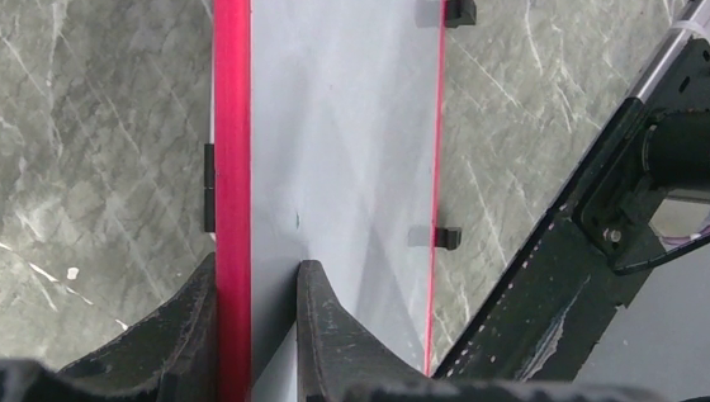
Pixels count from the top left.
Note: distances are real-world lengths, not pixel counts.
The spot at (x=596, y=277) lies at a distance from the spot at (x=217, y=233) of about 441 mm.
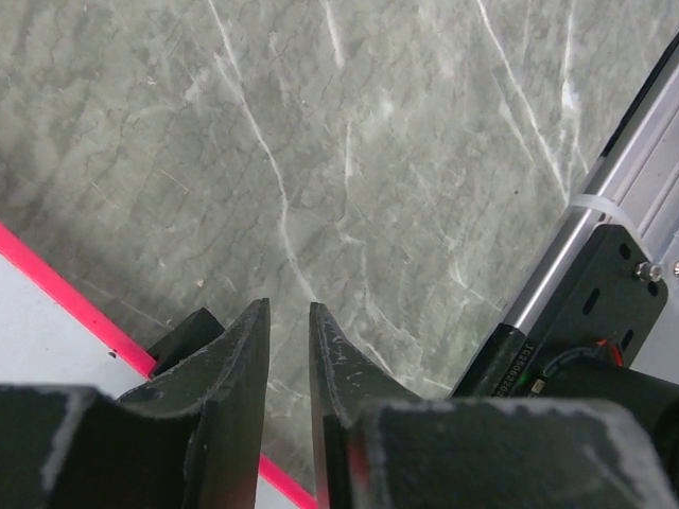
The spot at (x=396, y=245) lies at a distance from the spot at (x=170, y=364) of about 107 mm.
